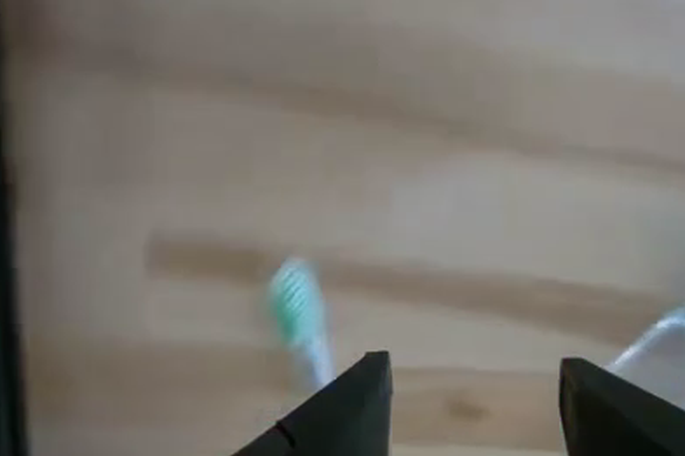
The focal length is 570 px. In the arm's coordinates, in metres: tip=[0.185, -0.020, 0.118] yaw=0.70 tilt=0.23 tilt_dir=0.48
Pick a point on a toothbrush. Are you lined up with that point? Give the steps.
Toothbrush: at (298, 307)
Spot straight below the gripper: (381, 212)
Error right in the image: about -0.034 m
Error up in the image: about -0.038 m
Image right, in the arm's axes = (cos(yaw), sin(yaw)) = (cos(0.70), sin(0.70)) = (0.765, 0.644)
Image up, in the arm's axes = (-sin(yaw), cos(yaw)) = (-0.644, 0.765)
Move = error right * image right + error up * image up = -0.034 * (0.765, 0.644) + (-0.038) * (-0.644, 0.765) = (-0.002, -0.051) m
Goal = tip + move = (0.185, -0.020) + (-0.002, -0.051) = (0.183, -0.071) m
Length of the move = sqrt((-0.002)^2 + (-0.051)^2) = 0.051 m
Lined up (within 0.02 m)? 0.051 >= 0.02, so no
